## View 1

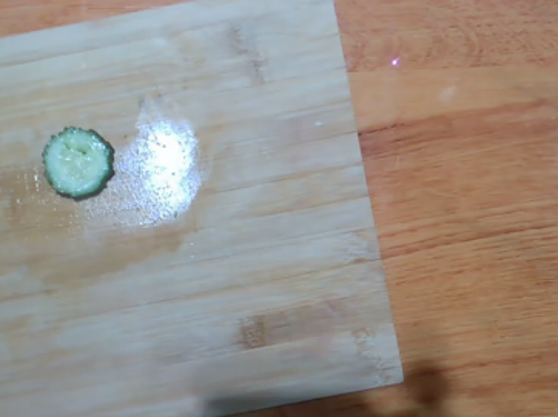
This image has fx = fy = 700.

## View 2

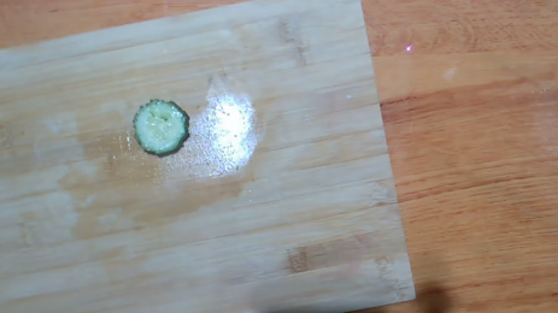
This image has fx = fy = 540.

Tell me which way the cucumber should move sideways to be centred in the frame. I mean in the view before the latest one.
Right.
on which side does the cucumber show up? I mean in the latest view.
Left.
